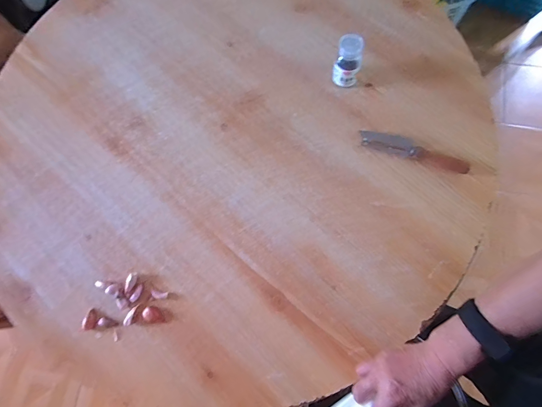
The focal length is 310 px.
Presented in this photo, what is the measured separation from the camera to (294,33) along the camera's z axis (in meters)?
0.632

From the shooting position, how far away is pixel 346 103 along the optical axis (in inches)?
22.90

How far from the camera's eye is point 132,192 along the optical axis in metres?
0.574

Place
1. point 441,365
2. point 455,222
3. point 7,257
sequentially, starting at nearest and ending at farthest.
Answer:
1. point 441,365
2. point 455,222
3. point 7,257

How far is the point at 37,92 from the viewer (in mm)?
658

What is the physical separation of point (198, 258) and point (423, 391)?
1.216ft

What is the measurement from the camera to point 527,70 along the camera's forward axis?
134.8 cm

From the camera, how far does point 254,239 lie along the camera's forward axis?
526mm

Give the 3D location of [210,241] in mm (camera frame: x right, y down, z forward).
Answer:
(-102, 65, 536)

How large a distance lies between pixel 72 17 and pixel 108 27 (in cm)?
9.0

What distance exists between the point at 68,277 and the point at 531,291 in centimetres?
65.9

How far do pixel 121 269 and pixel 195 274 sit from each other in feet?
0.420

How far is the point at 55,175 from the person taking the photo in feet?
1.967

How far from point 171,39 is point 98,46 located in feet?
0.500

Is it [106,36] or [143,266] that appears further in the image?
[106,36]

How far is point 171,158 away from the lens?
23.07 inches

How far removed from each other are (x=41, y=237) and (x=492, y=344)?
69.0 cm

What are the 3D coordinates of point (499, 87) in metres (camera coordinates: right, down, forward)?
(1.097, -0.556, 1.421)

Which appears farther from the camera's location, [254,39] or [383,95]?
[254,39]

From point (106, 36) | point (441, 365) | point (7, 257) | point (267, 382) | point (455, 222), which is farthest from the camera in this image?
point (106, 36)

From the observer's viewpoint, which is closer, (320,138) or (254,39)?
(320,138)

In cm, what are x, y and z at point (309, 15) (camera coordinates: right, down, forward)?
(8.2, -38.7, 63.8)

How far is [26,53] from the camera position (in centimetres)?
68.8
